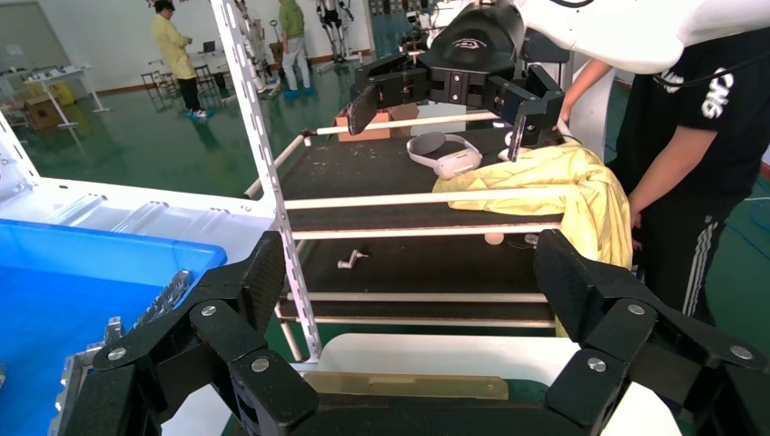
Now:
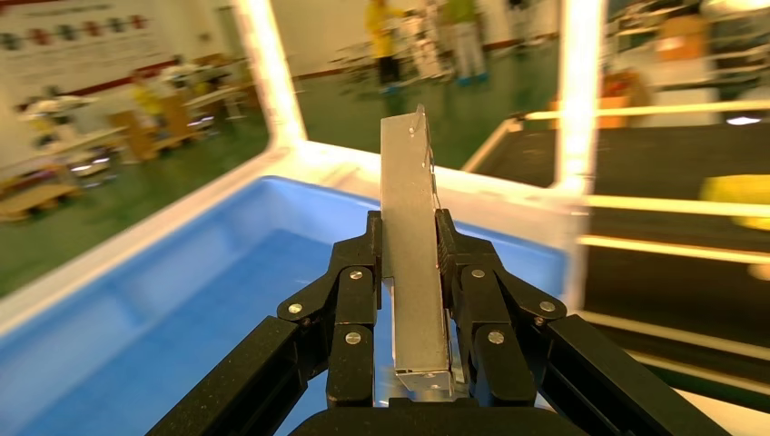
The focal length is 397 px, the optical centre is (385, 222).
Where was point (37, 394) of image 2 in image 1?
out of view
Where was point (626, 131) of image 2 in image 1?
[390, 141]
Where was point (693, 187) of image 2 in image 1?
[431, 182]
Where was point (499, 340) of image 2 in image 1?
on the gripper
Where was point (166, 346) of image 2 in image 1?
out of view
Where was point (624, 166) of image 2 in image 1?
[385, 170]
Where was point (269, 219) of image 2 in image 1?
out of view
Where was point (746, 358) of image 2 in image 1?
[477, 303]
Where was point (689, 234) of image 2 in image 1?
[418, 219]
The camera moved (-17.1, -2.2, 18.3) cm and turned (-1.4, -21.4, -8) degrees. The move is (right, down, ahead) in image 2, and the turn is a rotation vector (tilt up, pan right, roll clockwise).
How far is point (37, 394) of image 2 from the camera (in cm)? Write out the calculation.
Same point in image 1: out of view, so can't triangulate
Estimated depth ≈ 33.0 cm
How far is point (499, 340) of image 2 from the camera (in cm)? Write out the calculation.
Same point in image 1: it moves with the camera, so can't triangulate
Estimated depth ≈ 9.4 cm
